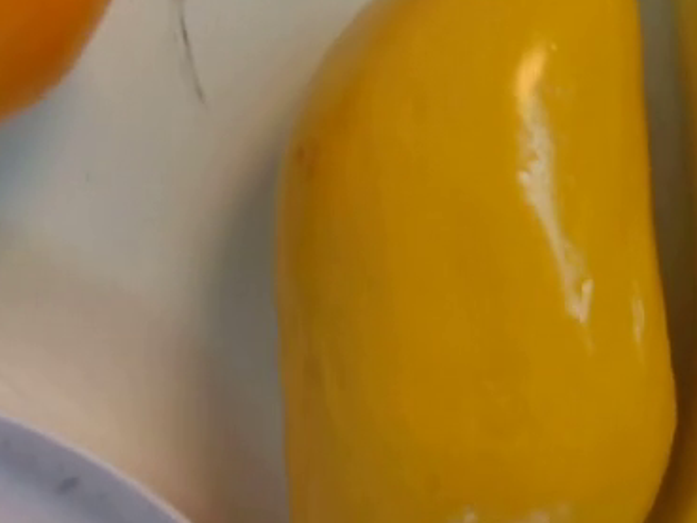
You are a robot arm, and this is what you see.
camera range to the spot at pixel (104, 325)	22.0 cm.
camera range to the spot at pixel (259, 363)	22.1 cm.
camera range to the spot at pixel (78, 395)	22.2 cm.
camera range to the spot at pixel (473, 255)	15.8 cm.
camera range to the spot at pixel (269, 505)	22.6 cm.
camera range to the spot at pixel (308, 412)	17.2 cm.
point-to-point distance the spot at pixel (78, 395)–the spot at pixel (522, 397)	9.8 cm.
